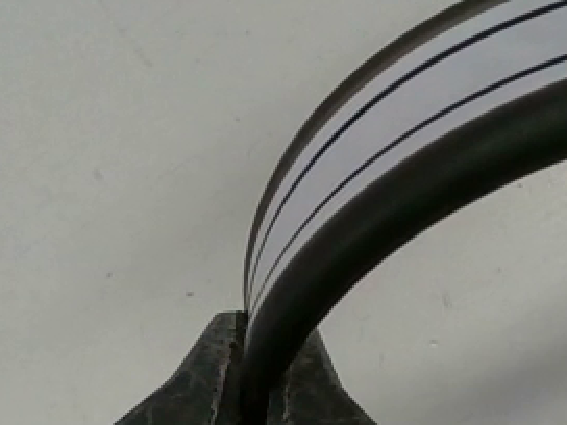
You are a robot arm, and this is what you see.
what is distance of pixel (90, 117) to the camera
Tell me briefly.
Maybe 17.0 inches.
Which one is less deep in the scene, pixel (513, 109) or pixel (155, 207)? Tell me briefly.
Going with pixel (513, 109).
Identify the one closer to the camera: pixel (105, 211) or pixel (367, 321). Tell me briefly.
Looks like pixel (367, 321).
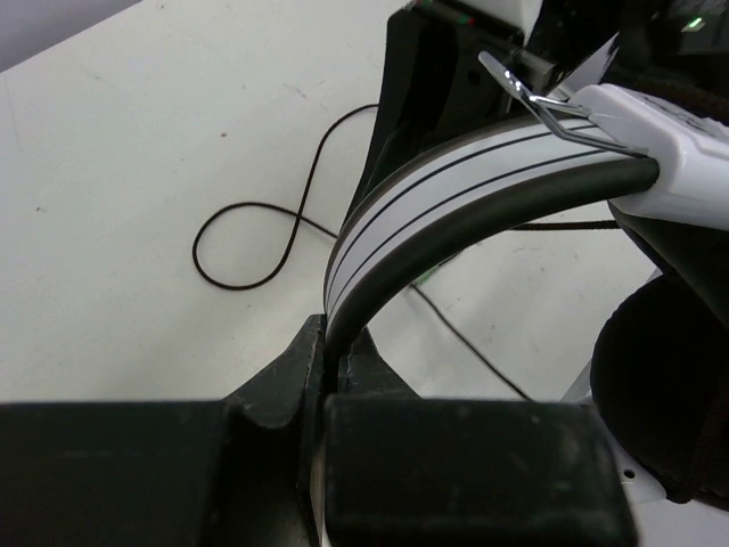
what is distance of pixel (351, 130) to the camera
Tell me briefly.
Maybe 21.7 inches.
Which one is less deep in the scene, pixel (478, 391) or pixel (368, 140)? Tell me briefly.
Going with pixel (478, 391).
Identify the one closer to the camera: pixel (242, 166) or pixel (521, 26). Tell me briefly.
Looks like pixel (521, 26).
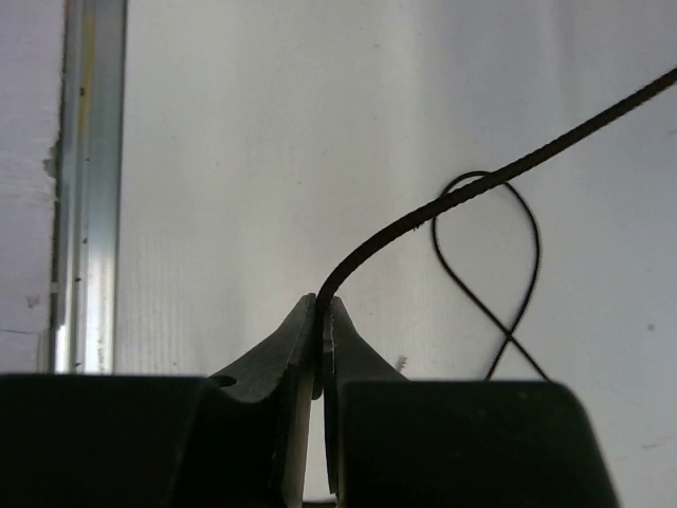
what is distance of pixel (122, 234) to the camera
Tell me briefly.
Maybe 12.0 inches.
Which one is less deep in the scene, pixel (198, 274) or pixel (481, 129)? Tell me briefly.
Going with pixel (198, 274).
Identify the one closer to the camera: pixel (108, 324) or pixel (546, 309). Tell me briefly.
Looks like pixel (108, 324).
